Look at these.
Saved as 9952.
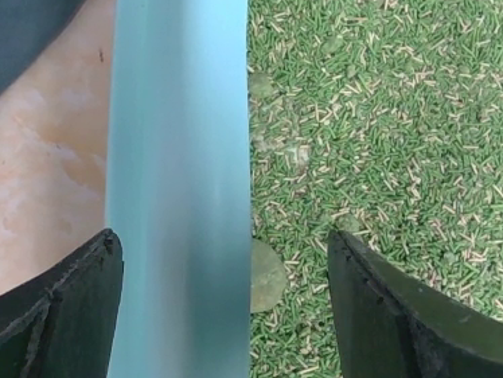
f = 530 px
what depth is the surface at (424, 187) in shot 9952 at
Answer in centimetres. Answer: 29.5 centimeters
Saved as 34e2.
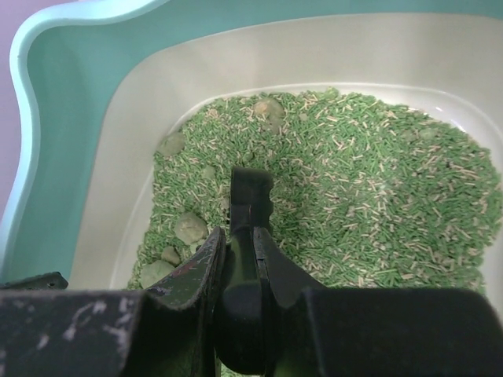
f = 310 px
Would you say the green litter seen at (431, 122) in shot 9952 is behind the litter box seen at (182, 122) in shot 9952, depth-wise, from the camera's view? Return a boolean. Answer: True
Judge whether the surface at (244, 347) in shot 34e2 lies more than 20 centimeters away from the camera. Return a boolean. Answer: False
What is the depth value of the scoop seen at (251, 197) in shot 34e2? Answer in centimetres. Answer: 18.4 centimeters
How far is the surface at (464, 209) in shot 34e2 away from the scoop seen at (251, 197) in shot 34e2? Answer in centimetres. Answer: 14.8 centimeters
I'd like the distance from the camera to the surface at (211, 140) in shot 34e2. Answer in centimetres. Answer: 28.7 centimeters
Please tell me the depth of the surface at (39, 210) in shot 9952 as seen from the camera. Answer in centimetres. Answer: 27.7 centimeters
